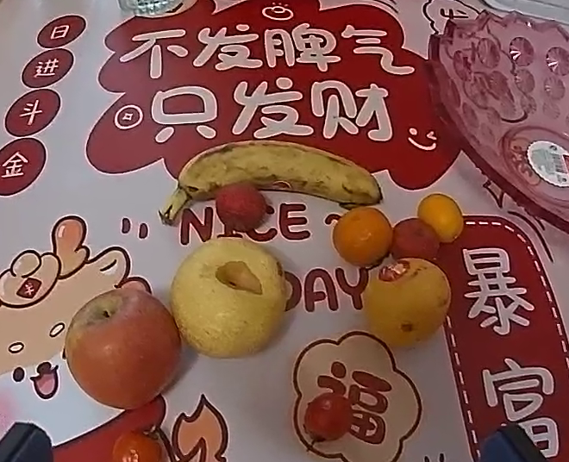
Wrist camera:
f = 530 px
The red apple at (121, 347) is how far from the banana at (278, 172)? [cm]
17.0 centimeters
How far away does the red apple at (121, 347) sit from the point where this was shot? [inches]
10.7 inches
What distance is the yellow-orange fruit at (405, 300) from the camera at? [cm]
29.9 centimeters
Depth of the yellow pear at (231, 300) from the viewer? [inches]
11.2 inches
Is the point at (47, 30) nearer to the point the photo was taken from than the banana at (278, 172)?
No
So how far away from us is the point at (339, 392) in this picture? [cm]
31.6 centimeters
